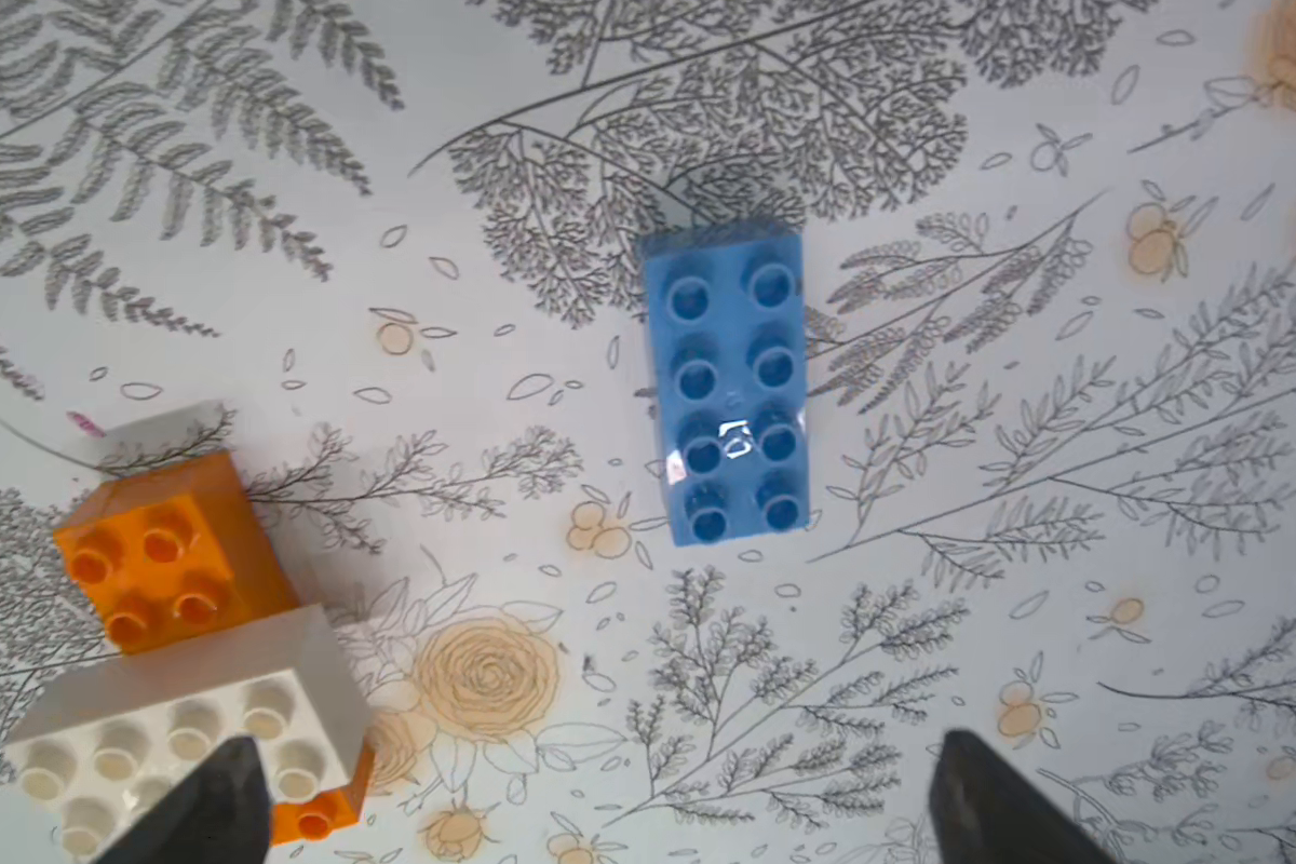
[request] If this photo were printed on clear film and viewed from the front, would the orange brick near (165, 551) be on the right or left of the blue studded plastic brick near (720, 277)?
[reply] left
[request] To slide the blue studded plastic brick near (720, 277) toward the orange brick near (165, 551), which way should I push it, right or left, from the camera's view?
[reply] left
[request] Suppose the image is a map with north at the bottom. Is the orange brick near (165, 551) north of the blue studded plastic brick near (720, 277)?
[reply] yes
